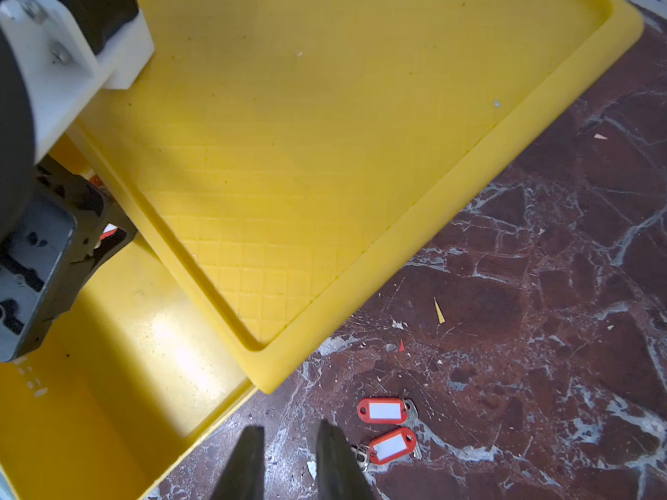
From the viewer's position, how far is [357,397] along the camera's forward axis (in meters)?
0.351

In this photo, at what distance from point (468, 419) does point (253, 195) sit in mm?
319

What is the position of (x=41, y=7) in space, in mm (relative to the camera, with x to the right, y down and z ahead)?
(-97, -76, 99)

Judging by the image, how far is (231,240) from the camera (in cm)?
14.1

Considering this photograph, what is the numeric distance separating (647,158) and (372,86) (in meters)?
0.369

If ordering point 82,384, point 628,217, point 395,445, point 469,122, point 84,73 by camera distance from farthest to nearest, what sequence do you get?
point 628,217, point 395,445, point 82,384, point 469,122, point 84,73

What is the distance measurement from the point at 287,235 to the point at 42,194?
9.4 cm

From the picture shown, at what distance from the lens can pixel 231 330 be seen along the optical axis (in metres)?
0.132

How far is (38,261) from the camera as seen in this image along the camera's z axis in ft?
0.376

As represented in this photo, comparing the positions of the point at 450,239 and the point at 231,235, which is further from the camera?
the point at 450,239

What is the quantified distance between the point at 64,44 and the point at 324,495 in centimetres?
15.5

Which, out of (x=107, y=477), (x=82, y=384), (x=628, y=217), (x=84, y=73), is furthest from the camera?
(x=628, y=217)

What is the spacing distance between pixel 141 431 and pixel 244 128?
0.189 meters

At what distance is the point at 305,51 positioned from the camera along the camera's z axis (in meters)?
0.149

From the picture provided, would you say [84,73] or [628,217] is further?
[628,217]

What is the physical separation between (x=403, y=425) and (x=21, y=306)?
33.2cm

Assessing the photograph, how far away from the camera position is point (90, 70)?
11.4cm

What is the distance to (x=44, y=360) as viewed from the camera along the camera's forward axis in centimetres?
19.6

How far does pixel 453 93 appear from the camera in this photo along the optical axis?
14.7 cm

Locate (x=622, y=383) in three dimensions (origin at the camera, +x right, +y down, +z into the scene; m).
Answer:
(0.267, 0.117, 0.357)

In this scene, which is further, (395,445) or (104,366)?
(395,445)

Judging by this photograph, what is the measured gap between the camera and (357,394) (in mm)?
351

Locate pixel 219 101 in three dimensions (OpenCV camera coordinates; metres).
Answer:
(-0.052, -0.063, 0.146)
